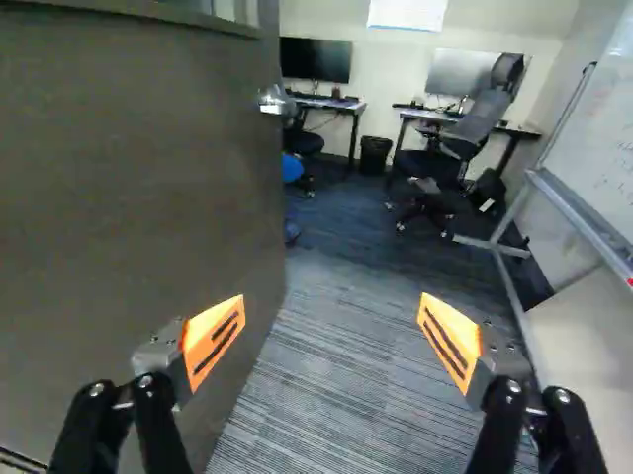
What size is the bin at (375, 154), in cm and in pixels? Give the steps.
Actual size ≈ 42.6 cm
Edge pixels: (374, 174), (377, 137)
Apparent size = √((377 - 374)² + (174 - 137)²) = 37 px
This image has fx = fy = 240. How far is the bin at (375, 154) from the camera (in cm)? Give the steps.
Depth = focal length · actual size / apparent size = 240 · 42.6 / 37 = 276.3 cm
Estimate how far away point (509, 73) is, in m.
1.476
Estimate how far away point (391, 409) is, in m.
0.968
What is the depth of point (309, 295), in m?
1.407
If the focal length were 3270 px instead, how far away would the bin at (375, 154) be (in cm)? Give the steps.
Depth = focal length · actual size / apparent size = 3270 · 42.6 / 37 = 3764.9 cm
